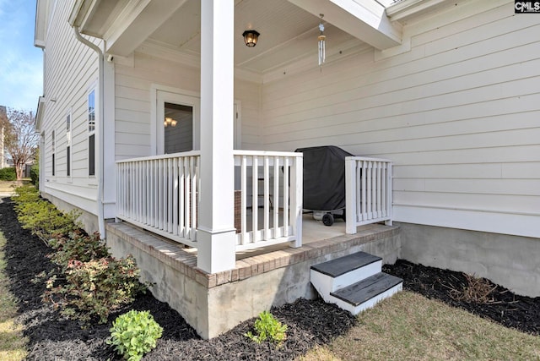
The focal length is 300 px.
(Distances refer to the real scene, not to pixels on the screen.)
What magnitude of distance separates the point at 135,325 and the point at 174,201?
1.13 meters

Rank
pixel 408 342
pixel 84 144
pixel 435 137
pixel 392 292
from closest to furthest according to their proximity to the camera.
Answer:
pixel 408 342 → pixel 392 292 → pixel 435 137 → pixel 84 144

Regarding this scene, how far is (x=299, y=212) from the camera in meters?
2.93

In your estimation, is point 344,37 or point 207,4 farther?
point 344,37

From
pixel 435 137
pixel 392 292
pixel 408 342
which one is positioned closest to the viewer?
pixel 408 342

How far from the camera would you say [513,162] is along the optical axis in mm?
3105

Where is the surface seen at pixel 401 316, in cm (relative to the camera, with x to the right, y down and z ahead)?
(116, 120, 261)

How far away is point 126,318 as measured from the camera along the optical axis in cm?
208

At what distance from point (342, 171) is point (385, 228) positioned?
96 centimetres

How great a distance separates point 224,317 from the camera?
7.34ft

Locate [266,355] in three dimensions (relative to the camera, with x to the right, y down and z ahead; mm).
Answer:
(-26, 1191, 2016)

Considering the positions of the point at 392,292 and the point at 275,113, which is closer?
the point at 392,292

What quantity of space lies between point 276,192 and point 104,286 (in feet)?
5.91

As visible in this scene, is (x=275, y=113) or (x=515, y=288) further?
(x=275, y=113)

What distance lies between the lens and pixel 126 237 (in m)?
3.55

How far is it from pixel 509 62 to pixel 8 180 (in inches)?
1229

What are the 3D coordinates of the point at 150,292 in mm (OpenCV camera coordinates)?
(-1224, 1142, 3031)

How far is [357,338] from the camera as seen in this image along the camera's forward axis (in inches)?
89.7

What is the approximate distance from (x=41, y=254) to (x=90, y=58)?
10.8 ft

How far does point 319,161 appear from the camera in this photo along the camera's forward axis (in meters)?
4.42

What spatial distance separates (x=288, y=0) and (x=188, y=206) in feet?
7.41

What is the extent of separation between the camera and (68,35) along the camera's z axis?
704 cm

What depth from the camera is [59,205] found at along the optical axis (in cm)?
853
